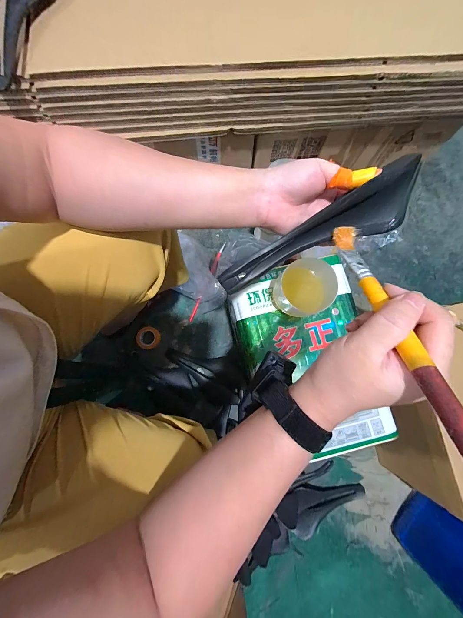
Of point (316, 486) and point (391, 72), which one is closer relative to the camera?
point (391, 72)

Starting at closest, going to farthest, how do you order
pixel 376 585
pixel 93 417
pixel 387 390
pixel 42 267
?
pixel 387 390 < pixel 42 267 < pixel 93 417 < pixel 376 585

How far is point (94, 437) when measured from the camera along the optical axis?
1.079 feet

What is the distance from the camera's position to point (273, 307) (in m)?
0.473

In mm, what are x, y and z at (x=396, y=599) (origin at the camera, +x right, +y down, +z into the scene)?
(390, 688, 596)

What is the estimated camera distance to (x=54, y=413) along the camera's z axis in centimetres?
36.6

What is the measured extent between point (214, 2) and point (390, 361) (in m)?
0.652

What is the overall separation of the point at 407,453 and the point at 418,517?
170 millimetres

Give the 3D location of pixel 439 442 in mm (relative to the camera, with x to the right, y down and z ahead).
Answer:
(379, 243, 459)

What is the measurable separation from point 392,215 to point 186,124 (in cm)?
36.4

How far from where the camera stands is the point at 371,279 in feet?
0.690

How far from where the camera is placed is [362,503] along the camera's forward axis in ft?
2.027

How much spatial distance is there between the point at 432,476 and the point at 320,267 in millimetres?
455

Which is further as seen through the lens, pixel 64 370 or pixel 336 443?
pixel 64 370

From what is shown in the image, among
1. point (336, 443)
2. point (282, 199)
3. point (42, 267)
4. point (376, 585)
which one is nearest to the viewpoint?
point (282, 199)

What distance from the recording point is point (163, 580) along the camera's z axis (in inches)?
6.92

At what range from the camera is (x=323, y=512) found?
1.970 ft

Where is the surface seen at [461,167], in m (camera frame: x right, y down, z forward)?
(0.733, -0.449, 0.803)

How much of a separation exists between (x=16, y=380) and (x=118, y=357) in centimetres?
49.5

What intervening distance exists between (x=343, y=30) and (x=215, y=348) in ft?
2.381

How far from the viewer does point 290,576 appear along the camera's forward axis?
629mm

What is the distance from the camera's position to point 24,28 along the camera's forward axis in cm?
34.2

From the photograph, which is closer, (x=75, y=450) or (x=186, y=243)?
(x=75, y=450)
